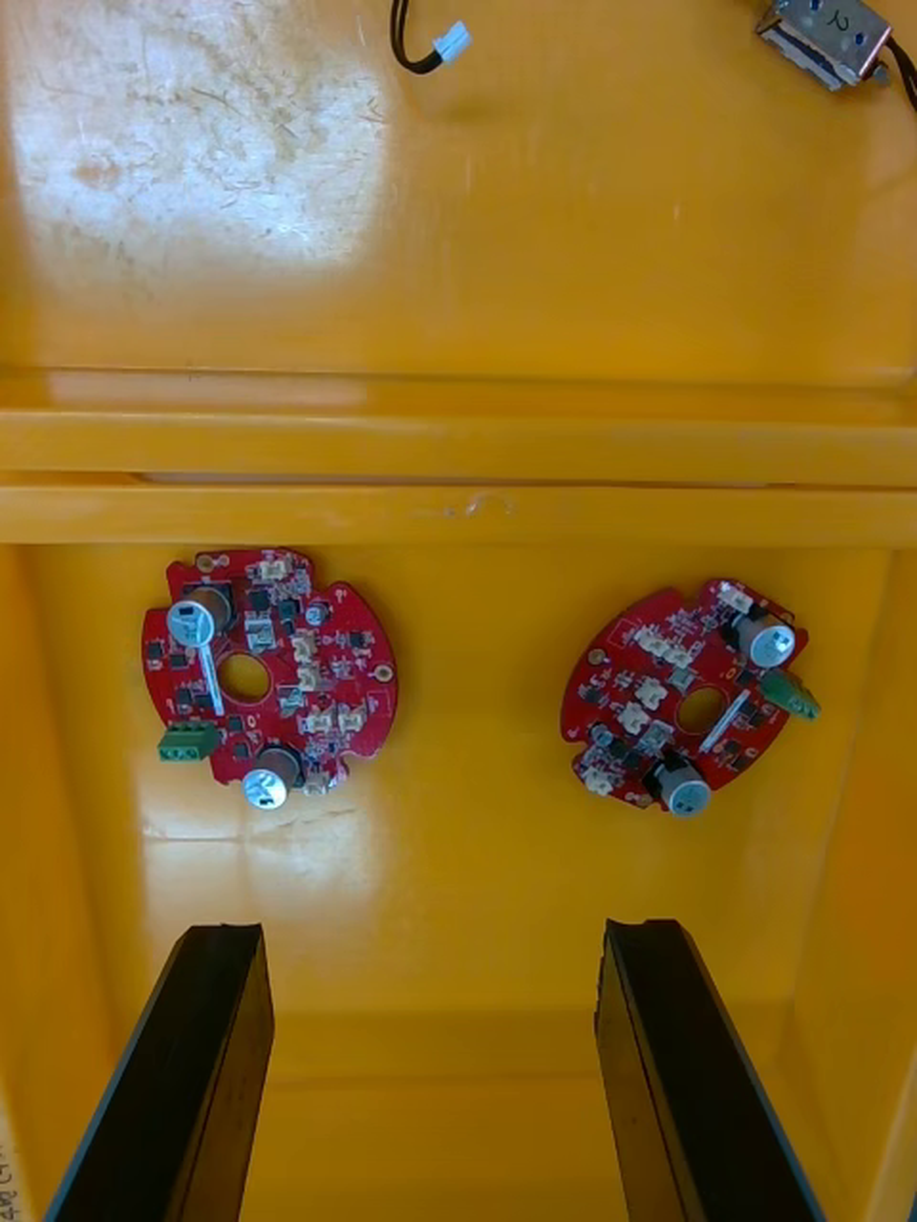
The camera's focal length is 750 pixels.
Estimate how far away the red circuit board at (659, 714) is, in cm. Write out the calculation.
True size ≈ 9.2 cm
Opposite edges: (588, 786), (773, 601)
Apparent size = √((773 - 588)² + (786 - 601)²) = 262 px
Distance = focal length · true size / apparent size = 750 · 9.2 / 262 = 26.3 cm
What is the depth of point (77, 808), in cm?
28.6
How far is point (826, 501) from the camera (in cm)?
18.8
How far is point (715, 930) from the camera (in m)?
0.317
